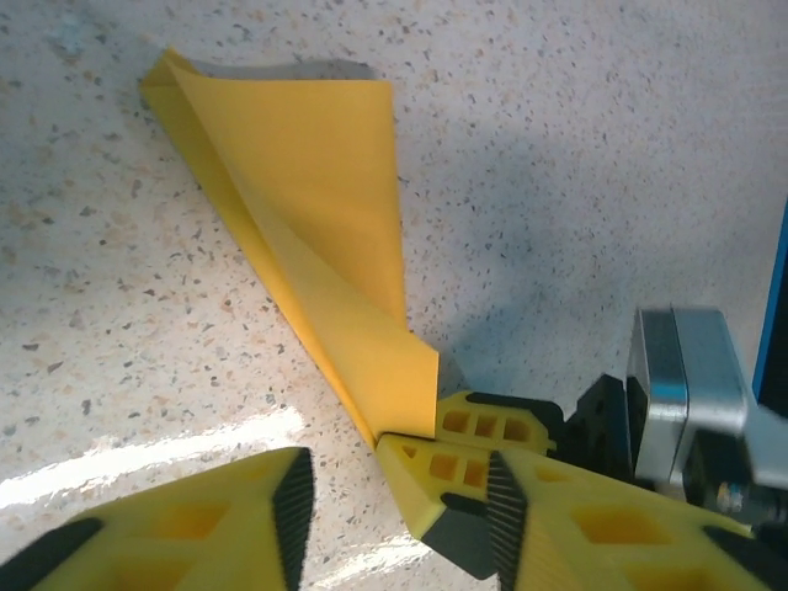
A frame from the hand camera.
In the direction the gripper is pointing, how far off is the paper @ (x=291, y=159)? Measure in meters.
0.091 meters

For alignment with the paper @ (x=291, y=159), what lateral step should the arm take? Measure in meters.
0.037 meters left

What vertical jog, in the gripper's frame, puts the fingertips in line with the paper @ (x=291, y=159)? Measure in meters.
0.041 meters up

